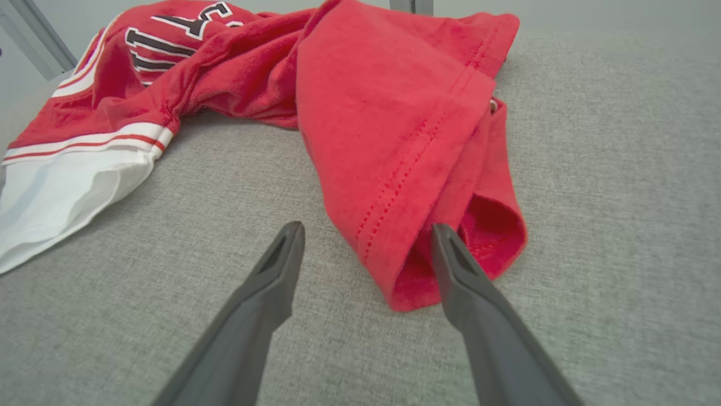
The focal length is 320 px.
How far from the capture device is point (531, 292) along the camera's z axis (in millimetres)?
113

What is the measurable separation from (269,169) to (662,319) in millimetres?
179

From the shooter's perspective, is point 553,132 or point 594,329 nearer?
point 594,329

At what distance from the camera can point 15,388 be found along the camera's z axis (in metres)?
0.13

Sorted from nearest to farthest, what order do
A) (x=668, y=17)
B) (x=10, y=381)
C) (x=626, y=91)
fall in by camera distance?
(x=10, y=381) → (x=626, y=91) → (x=668, y=17)

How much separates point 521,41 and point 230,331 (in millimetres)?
285

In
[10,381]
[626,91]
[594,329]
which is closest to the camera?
[594,329]

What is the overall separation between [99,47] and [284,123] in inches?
7.10

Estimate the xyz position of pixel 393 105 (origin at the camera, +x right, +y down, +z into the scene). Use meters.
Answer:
(0.012, -0.037, 0.120)

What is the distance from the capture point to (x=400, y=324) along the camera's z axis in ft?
0.37

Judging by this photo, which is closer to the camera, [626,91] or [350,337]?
[350,337]

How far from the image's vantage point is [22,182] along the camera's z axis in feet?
0.75

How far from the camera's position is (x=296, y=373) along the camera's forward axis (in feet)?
0.36

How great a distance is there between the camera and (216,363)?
0.06 meters

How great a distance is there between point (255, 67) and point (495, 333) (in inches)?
7.50

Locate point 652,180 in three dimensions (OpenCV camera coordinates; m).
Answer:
(0.127, -0.010, 0.136)

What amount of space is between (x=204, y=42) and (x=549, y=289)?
23.3cm

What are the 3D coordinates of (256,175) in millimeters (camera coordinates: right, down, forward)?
(-59, -15, 179)

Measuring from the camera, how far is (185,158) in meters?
0.20

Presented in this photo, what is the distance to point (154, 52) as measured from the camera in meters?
0.21

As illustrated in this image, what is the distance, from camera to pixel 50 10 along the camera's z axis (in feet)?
2.60

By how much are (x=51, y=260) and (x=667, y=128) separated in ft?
1.10

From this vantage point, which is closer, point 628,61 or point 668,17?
point 628,61
